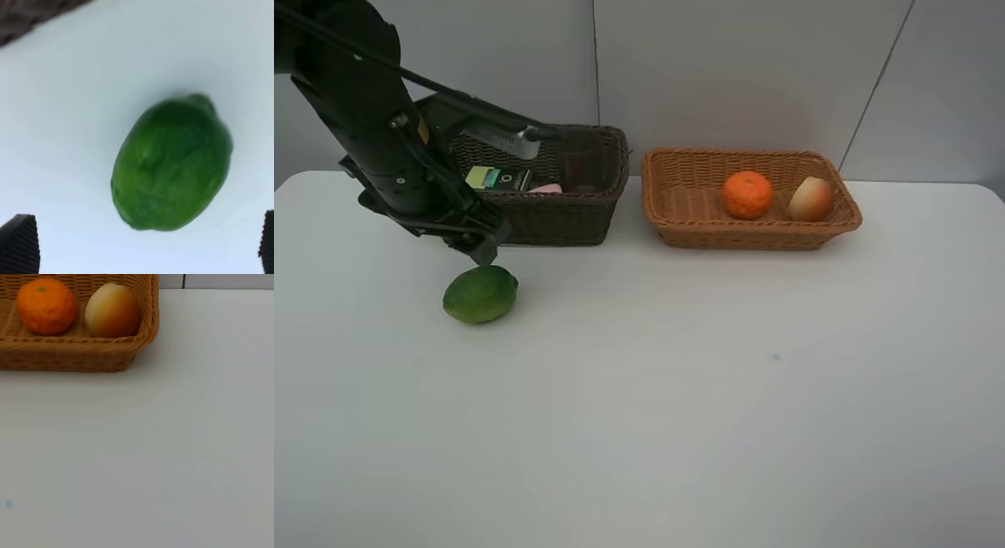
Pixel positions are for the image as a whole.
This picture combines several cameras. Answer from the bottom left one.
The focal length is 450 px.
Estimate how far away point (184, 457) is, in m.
0.47
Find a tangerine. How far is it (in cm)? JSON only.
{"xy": [46, 306], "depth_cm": 55.6}
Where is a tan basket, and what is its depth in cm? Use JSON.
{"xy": [28, 347], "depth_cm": 49.4}
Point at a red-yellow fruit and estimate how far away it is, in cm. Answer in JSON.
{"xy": [112, 311], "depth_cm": 52.5}
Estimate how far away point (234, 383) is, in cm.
54.4
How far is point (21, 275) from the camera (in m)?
0.64
